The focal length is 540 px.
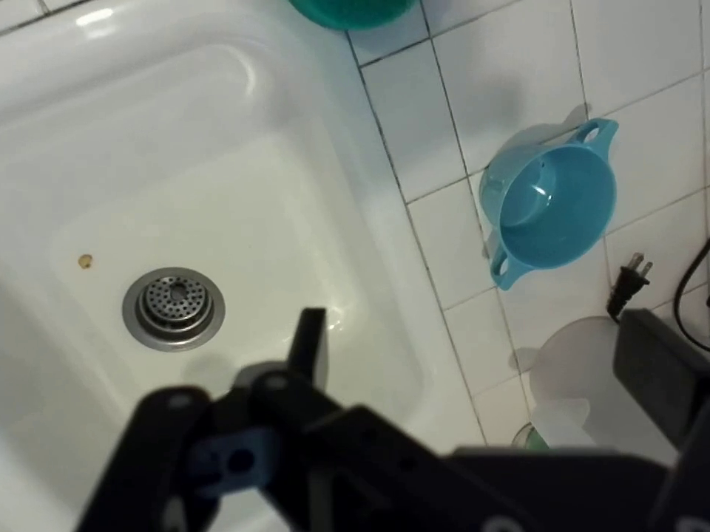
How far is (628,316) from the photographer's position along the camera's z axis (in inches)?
5.99

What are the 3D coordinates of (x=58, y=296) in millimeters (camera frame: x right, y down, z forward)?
(-320, 33, 598)

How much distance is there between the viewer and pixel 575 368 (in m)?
0.499

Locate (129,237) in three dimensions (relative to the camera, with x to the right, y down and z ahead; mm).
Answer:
(-242, -31, 590)

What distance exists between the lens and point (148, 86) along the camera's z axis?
1.736ft

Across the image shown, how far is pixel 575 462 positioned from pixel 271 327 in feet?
2.000

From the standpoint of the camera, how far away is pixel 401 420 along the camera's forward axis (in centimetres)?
55.5

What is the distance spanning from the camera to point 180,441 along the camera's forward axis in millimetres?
97

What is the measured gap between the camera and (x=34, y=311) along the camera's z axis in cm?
58.8

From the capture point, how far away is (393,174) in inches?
16.62

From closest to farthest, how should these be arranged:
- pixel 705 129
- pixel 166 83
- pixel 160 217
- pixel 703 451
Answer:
pixel 703 451
pixel 705 129
pixel 166 83
pixel 160 217

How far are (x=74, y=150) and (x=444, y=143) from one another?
36.2 centimetres

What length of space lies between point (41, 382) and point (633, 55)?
0.641 metres

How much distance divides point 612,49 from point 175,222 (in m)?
0.451

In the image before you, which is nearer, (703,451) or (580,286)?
(703,451)

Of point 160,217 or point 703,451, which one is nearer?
point 703,451

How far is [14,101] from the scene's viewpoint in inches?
13.88

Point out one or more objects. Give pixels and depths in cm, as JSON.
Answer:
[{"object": "sink", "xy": [216, 199], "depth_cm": 59.5}]
